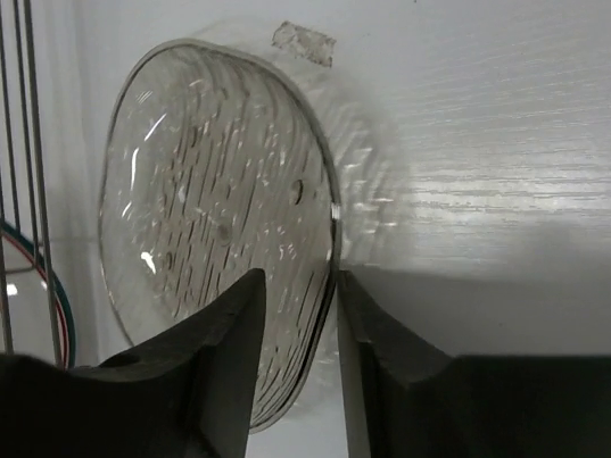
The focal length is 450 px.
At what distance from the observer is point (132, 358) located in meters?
0.08

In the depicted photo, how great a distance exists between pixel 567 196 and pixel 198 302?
15.1cm

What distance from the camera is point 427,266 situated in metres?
0.13

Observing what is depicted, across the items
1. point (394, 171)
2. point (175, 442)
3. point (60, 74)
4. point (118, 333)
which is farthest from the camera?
point (60, 74)

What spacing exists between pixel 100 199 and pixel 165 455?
0.686 ft

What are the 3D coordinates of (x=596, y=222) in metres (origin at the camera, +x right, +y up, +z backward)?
(0.069, 0.002, -0.103)

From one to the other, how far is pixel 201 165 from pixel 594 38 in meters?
0.14

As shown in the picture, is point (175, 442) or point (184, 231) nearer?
point (175, 442)

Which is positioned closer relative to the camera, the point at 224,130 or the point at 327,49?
the point at 327,49

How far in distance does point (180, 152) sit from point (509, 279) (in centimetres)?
14.1

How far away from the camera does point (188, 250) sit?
200 mm

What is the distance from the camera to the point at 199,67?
179mm

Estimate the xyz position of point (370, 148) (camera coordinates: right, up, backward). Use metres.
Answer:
(0.021, 0.026, -0.141)

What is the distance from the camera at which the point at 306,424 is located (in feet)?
0.56

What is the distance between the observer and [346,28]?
0.471 ft

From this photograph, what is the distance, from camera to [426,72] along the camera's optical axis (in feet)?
0.42

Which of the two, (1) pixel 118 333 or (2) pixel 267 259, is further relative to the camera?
(1) pixel 118 333

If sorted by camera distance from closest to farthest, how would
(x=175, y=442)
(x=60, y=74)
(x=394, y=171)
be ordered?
(x=175, y=442)
(x=394, y=171)
(x=60, y=74)

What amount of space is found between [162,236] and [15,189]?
0.21 m

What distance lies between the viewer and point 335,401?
0.16m

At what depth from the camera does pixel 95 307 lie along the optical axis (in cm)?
28.1

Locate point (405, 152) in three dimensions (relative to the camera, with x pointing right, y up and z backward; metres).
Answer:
(0.030, 0.023, -0.134)

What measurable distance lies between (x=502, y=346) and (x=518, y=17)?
0.09 meters
